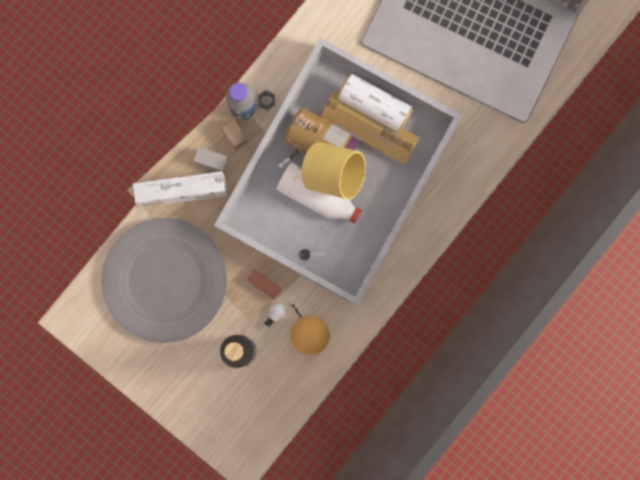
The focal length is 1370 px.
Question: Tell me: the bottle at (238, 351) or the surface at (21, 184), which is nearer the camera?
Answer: the bottle at (238, 351)

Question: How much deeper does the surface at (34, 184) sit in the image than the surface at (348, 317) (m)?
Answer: ~0.79 m

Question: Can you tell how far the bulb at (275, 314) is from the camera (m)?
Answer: ~2.55 m

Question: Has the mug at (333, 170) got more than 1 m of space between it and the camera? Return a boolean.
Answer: true

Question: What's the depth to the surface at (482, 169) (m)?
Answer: ~2.60 m

